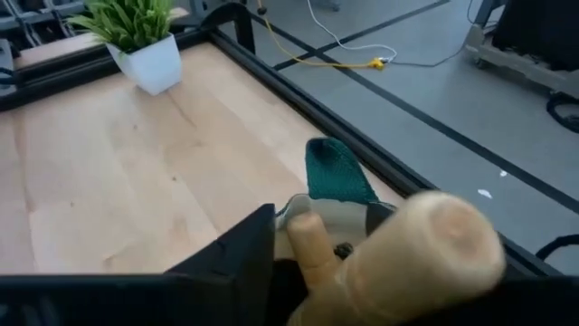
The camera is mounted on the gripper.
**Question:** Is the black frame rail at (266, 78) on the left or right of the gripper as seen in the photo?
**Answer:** Left

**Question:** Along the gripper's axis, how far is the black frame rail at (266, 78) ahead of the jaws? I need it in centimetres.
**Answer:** 33 cm

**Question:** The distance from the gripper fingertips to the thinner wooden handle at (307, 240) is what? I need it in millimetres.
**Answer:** 11 mm

